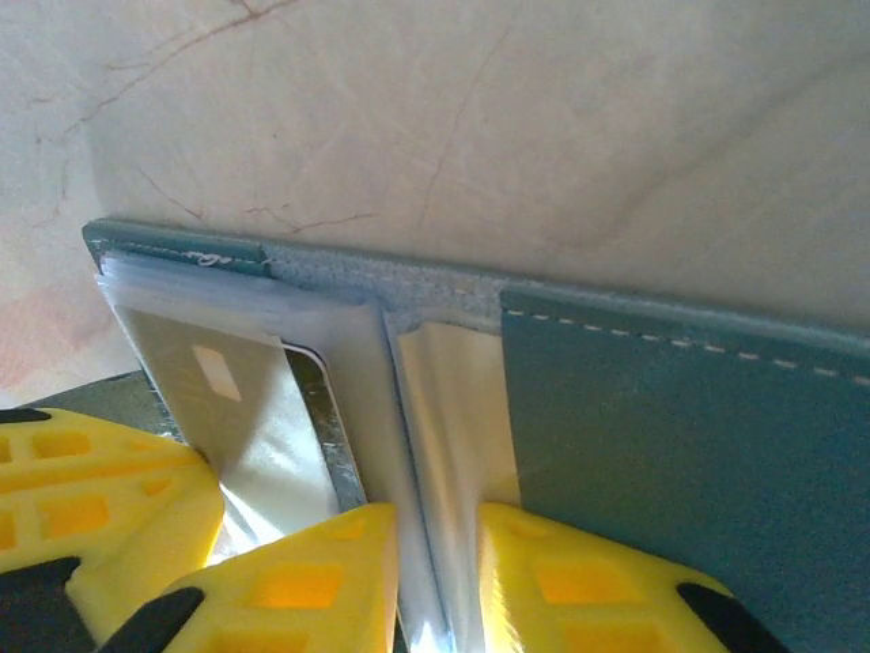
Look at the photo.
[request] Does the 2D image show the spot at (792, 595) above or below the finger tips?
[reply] Below.
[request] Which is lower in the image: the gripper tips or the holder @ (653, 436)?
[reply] The gripper tips.
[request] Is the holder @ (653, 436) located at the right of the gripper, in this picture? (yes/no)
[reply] Yes.
